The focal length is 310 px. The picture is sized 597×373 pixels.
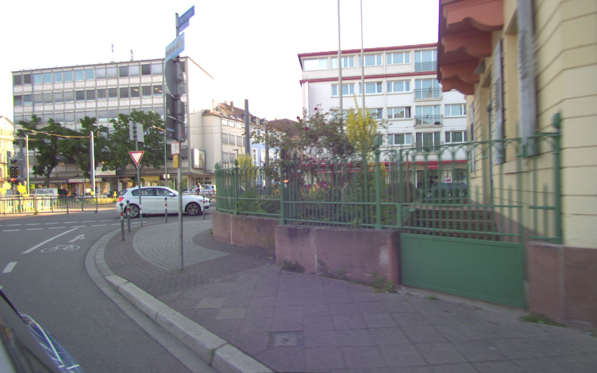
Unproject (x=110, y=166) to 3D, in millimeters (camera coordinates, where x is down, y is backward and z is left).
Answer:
(-2295, -38923, 22976)

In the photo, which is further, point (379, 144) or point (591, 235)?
point (379, 144)

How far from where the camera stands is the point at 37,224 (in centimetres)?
1277

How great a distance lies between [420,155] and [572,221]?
154 centimetres

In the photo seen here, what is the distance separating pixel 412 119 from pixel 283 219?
31661 mm

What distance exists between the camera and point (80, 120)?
155 ft

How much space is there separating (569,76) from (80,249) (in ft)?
30.4

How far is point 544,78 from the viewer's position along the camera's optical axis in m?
3.44

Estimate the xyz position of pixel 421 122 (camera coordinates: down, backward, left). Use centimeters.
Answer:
(-665, -3377, -1385)

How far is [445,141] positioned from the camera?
3540 mm

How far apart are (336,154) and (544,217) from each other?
2591 millimetres

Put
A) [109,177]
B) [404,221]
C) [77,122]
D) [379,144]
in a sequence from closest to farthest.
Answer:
1. [379,144]
2. [404,221]
3. [109,177]
4. [77,122]

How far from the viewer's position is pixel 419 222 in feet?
12.4

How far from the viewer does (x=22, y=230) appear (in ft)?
36.1

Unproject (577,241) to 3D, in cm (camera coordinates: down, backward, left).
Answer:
(49, -277, -254)

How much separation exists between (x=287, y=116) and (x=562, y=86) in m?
3.60

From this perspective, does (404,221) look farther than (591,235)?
Yes

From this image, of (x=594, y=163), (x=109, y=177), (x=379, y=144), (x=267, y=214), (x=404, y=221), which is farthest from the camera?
(x=109, y=177)

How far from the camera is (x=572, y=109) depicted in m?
2.79

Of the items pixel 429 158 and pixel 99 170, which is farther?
pixel 99 170

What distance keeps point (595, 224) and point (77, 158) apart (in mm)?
49419

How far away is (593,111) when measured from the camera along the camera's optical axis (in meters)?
2.70

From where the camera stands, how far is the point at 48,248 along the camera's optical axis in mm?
7432
